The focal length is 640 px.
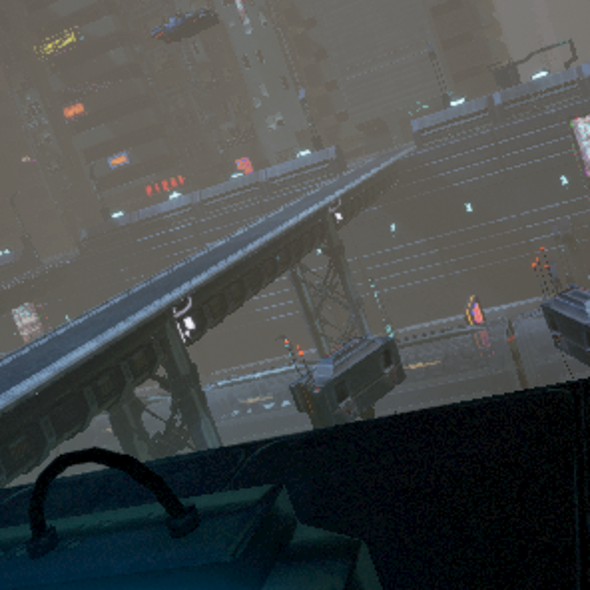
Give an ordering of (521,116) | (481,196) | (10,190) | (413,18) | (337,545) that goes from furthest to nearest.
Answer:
1. (10,190)
2. (413,18)
3. (481,196)
4. (521,116)
5. (337,545)

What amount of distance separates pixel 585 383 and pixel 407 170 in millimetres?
42227

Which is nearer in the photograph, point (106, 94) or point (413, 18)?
point (413, 18)

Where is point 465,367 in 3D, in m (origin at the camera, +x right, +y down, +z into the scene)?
(7.47, 3.06, 27.83)

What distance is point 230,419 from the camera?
3460 cm

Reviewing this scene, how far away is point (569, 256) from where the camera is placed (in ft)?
133

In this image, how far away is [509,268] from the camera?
139 feet

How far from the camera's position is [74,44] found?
6050 centimetres

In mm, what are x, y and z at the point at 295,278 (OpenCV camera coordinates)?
(208, -1037, 33524)

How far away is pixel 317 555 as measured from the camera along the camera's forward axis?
4.01ft

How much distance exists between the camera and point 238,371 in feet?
172

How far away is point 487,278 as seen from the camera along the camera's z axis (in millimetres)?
43326

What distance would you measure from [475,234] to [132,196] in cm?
3868

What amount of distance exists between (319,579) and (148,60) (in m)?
64.0

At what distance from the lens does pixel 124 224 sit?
177ft

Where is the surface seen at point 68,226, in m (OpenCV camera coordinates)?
(-23.31, -7.90, 72.14)

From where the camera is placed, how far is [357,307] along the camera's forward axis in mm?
33049

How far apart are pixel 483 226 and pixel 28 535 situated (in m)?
42.8

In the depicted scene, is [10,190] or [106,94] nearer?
[106,94]

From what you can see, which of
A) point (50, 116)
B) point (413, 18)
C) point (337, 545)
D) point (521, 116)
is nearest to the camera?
point (337, 545)

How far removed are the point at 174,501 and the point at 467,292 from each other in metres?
44.8

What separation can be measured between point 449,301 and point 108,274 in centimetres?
2804

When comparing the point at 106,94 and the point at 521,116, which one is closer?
the point at 521,116
